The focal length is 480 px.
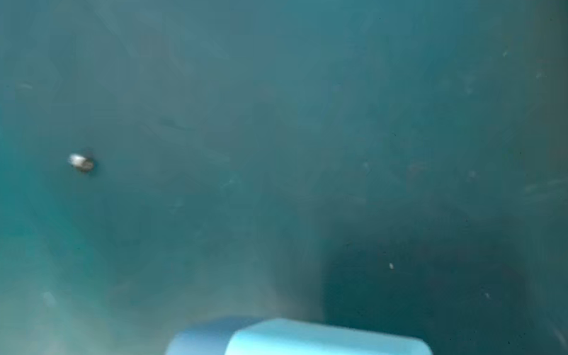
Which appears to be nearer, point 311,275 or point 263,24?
point 311,275

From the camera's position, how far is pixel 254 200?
0.516 ft

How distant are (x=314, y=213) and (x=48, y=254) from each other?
9.8 cm

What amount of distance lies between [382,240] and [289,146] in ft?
0.137

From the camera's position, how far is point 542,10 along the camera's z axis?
0.153 metres

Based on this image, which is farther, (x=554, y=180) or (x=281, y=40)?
(x=281, y=40)

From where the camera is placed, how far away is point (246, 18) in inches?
6.79

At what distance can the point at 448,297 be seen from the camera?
0.456 feet

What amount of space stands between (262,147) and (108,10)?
0.266 ft

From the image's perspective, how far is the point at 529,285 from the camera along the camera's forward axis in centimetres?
13.6

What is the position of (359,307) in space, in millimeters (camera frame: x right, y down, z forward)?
(23, 37, 143)

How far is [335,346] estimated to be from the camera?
0.073m

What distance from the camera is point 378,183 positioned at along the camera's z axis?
0.150 metres

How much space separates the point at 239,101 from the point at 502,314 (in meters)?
0.103

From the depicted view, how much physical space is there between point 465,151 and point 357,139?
33 mm

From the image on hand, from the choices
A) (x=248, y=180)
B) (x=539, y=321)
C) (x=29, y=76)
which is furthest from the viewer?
(x=29, y=76)

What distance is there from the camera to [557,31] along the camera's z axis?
0.151 m

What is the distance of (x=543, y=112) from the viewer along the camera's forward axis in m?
0.146

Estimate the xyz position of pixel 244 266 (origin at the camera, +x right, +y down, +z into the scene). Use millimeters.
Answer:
(-13, 27, 153)

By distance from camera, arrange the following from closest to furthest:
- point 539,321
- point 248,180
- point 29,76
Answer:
point 539,321 < point 248,180 < point 29,76

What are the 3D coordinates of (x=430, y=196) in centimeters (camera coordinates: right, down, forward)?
(4.5, 0.6, 14.7)

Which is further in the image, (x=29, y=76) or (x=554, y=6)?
(x=29, y=76)

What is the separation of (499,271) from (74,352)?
140 mm
